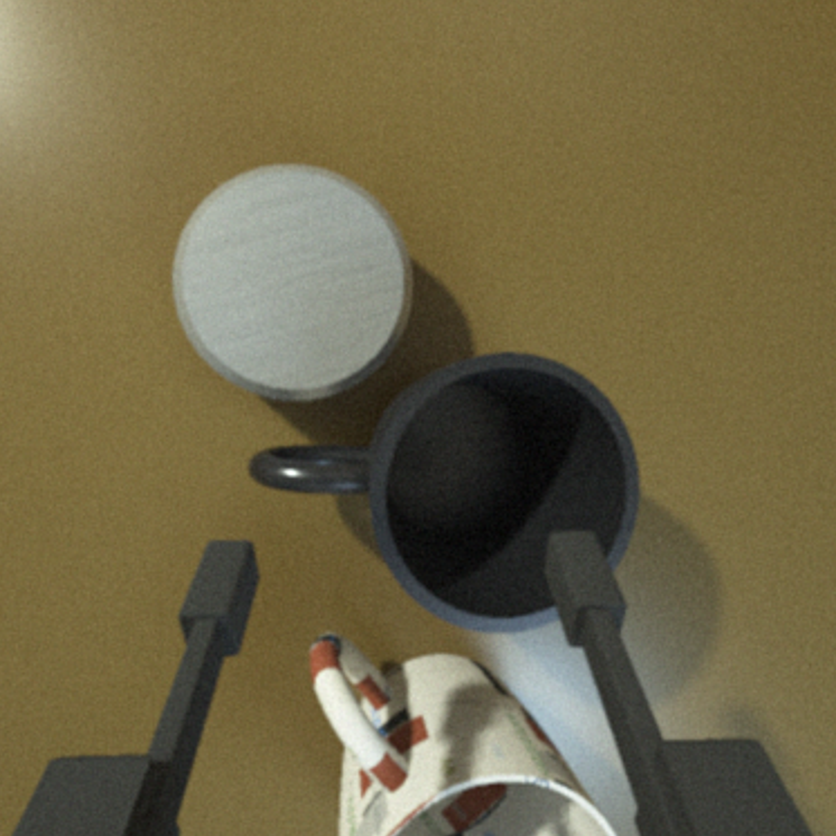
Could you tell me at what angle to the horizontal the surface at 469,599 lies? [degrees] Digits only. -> 87
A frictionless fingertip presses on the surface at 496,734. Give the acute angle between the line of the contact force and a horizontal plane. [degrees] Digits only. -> 1
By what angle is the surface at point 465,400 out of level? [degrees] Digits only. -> 1
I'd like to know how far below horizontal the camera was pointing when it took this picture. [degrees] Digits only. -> 78
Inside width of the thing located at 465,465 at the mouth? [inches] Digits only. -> 3.0
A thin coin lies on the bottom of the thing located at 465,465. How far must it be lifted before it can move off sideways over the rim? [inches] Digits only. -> 2.7
